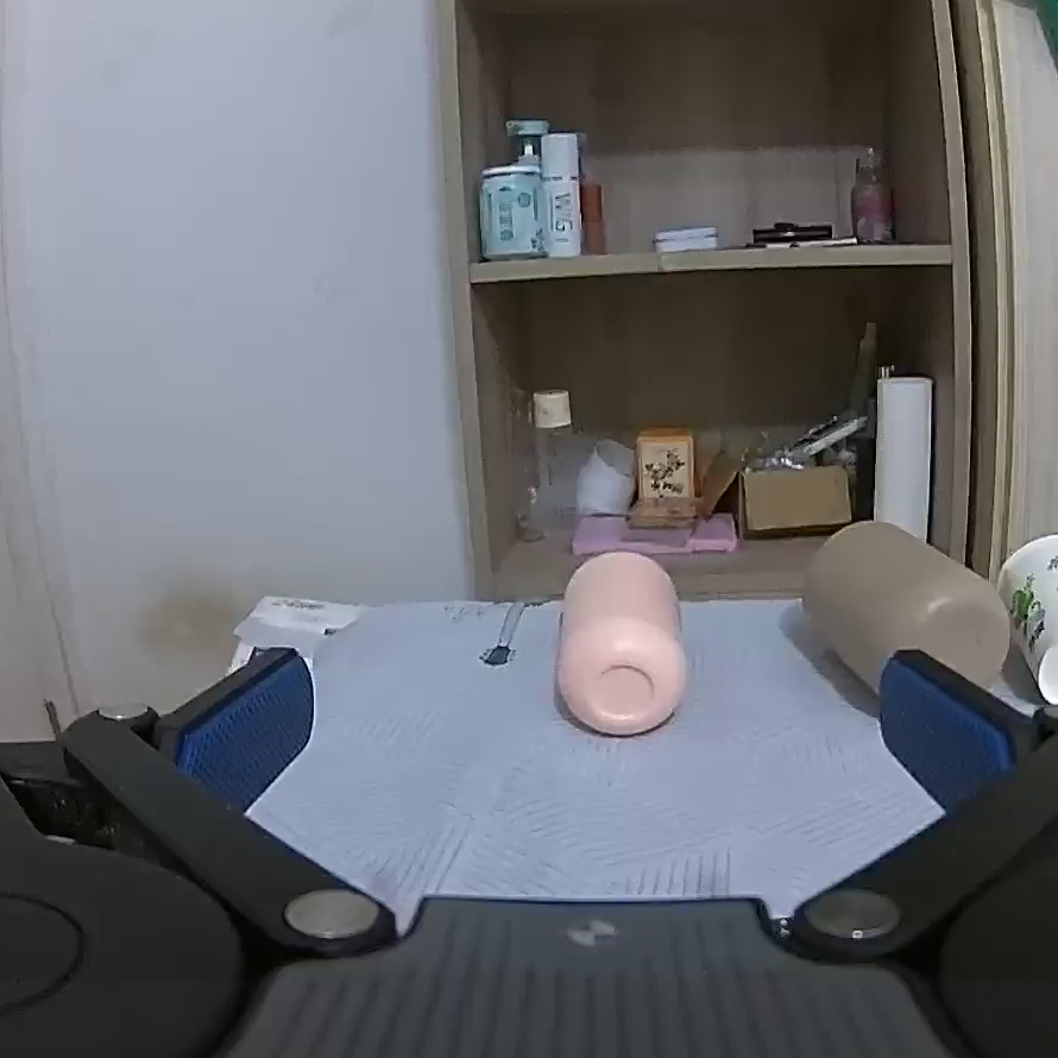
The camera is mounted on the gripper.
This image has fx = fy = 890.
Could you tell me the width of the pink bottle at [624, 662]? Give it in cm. Around 5.6 centimetres across.
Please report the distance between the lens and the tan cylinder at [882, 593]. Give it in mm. Maybe 400 millimetres.
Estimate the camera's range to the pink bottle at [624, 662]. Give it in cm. About 39.0 centimetres.
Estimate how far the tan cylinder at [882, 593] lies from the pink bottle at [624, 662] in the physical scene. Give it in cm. roughly 12.6 centimetres
